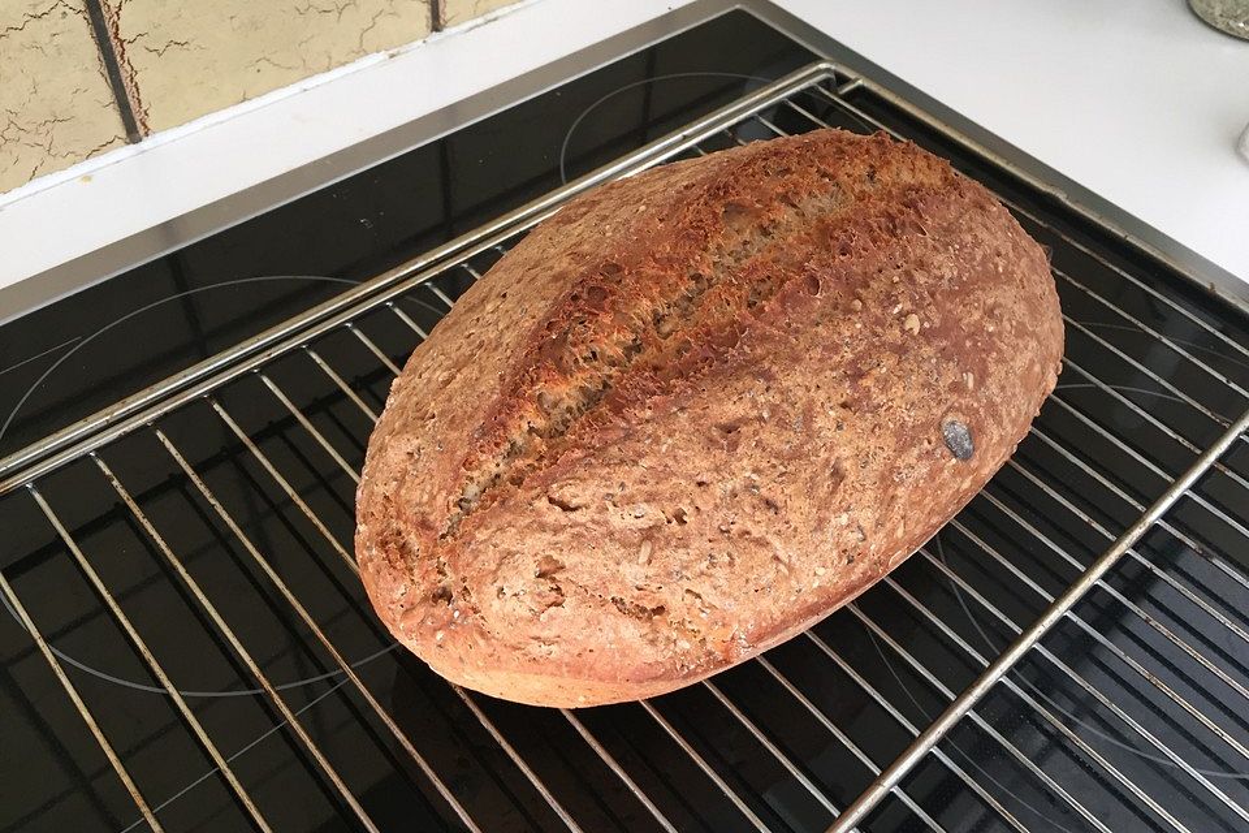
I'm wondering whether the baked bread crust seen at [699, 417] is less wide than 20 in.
yes
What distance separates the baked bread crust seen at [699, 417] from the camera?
around 60.0 cm
